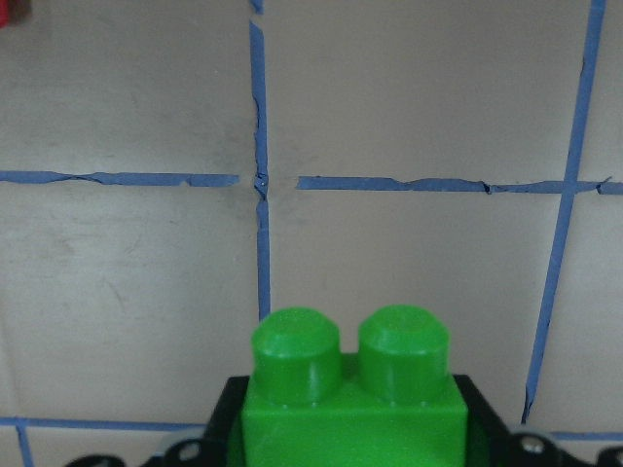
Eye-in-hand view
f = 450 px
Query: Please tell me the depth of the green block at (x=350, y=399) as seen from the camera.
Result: The distance between the lens and the green block at (x=350, y=399) is 12.5 centimeters.
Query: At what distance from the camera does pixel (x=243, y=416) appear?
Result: Looking through the camera, pixel (x=243, y=416) is about 12.4 centimeters away.
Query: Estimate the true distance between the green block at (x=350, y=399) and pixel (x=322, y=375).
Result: The estimated distance from pixel (x=322, y=375) to the green block at (x=350, y=399) is 1.1 centimeters.
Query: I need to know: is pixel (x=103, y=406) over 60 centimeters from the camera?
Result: No.
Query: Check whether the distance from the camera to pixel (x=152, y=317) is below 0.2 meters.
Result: No.
